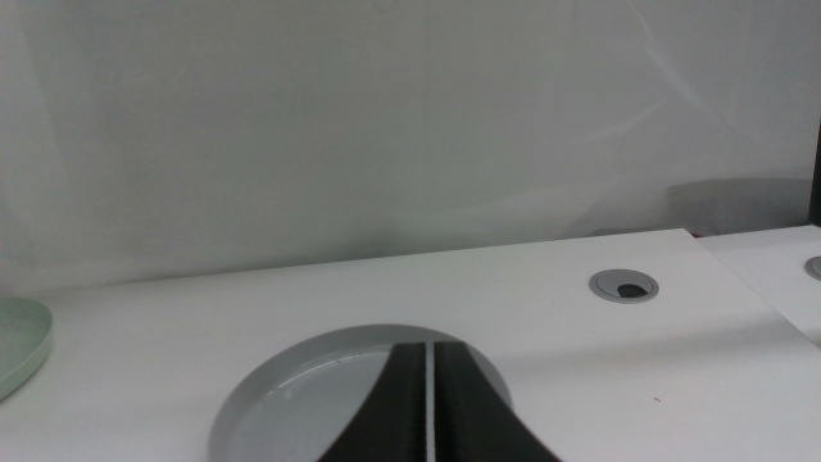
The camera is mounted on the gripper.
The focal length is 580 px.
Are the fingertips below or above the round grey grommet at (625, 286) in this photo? below
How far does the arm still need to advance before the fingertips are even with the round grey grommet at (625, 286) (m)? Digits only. 0.368
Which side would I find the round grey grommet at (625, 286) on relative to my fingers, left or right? right
